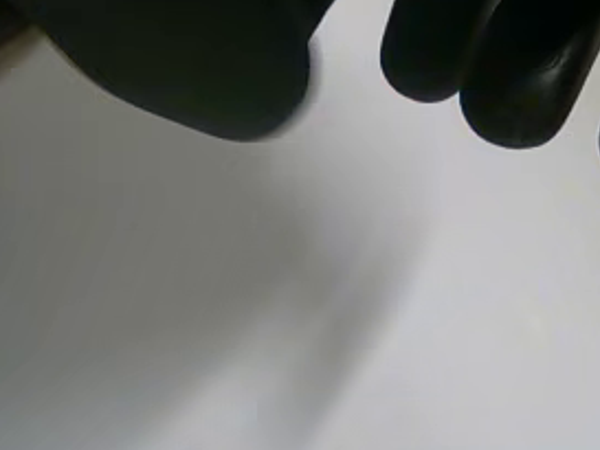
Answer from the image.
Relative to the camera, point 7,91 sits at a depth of 7.0 in.
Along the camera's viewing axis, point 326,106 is 9.3 in out.
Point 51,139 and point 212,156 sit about 1.5 in from each other.
